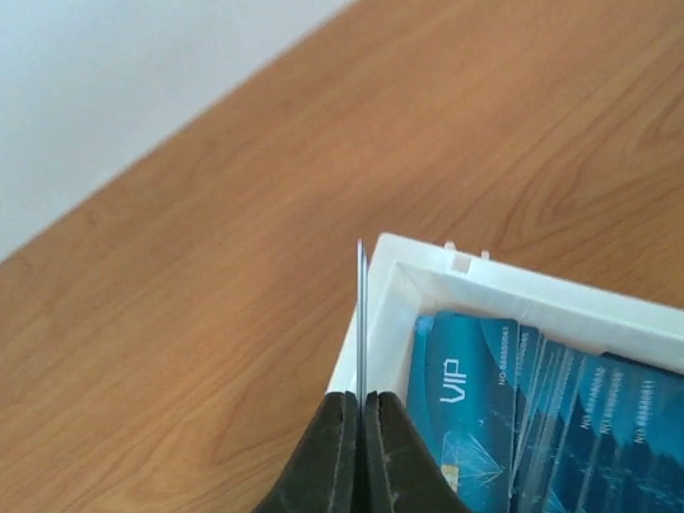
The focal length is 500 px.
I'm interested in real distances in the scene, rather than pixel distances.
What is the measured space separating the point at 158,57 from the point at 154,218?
0.105 m

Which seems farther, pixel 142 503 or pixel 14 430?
pixel 14 430

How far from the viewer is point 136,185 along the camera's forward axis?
355 mm

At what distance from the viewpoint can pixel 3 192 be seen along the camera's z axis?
0.340m

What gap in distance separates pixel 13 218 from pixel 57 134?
8.3 cm

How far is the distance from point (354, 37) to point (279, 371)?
0.223m

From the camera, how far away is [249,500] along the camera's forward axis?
27.5 cm

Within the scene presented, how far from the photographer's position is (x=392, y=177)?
11.65 inches

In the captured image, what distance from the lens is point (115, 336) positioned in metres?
0.328

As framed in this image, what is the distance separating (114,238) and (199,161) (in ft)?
0.266

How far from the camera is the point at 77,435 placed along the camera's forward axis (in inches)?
12.54

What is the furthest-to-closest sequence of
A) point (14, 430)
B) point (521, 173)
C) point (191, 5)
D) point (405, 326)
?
point (14, 430)
point (191, 5)
point (521, 173)
point (405, 326)

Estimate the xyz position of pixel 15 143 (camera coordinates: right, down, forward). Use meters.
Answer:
(-0.206, -0.072, 0.313)

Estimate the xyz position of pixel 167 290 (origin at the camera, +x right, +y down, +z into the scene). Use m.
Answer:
(-0.113, 0.022, 0.325)

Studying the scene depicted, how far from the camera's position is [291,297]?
298 mm

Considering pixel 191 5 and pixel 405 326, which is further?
pixel 191 5

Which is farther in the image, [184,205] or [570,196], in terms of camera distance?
[184,205]

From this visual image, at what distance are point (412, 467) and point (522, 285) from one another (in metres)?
0.135

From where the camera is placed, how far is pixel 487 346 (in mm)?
239

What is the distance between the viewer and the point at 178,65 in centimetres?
32.5

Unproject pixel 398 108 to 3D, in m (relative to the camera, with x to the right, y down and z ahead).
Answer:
(0.035, -0.092, 0.308)

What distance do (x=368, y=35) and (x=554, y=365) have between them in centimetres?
23.7

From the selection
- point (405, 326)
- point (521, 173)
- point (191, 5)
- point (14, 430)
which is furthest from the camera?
point (14, 430)
